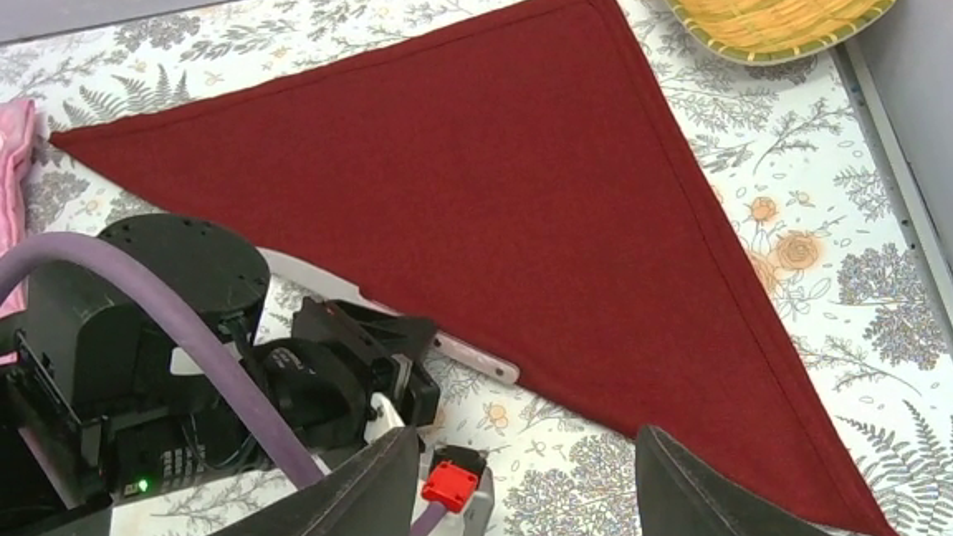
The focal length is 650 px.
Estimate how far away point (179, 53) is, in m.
0.568
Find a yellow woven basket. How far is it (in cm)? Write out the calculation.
Location: (758, 9)
Endpoints: (674, 9), (887, 9)
Apparent size = 887 - 674 = 213 px
Actual size ≈ 15.1 cm
Depth = focal length × actual size / apparent size = 650 × 15.1 / 213 = 46.1 cm
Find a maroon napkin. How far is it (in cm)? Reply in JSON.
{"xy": [490, 171], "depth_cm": 48.9}
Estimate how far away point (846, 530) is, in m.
0.377
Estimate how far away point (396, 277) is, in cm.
46.4
